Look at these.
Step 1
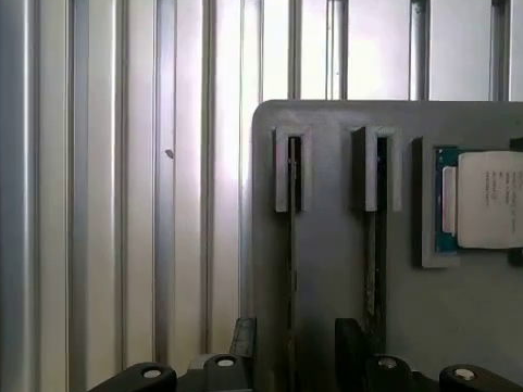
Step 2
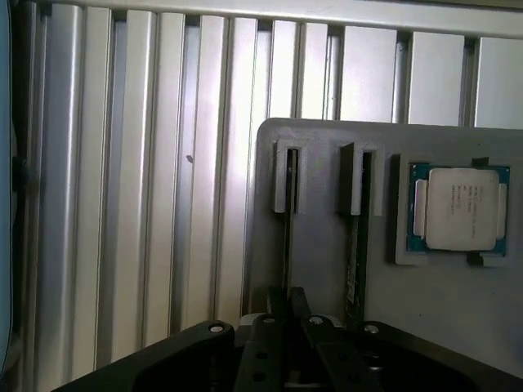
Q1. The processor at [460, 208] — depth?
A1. 0.165 meters

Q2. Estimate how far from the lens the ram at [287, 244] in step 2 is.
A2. 0.171 meters

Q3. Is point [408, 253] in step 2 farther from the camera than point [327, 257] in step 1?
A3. No

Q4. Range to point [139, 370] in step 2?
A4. 0.078 meters

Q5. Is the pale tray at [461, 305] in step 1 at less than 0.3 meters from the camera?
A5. Yes

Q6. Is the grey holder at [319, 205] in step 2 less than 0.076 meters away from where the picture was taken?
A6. No

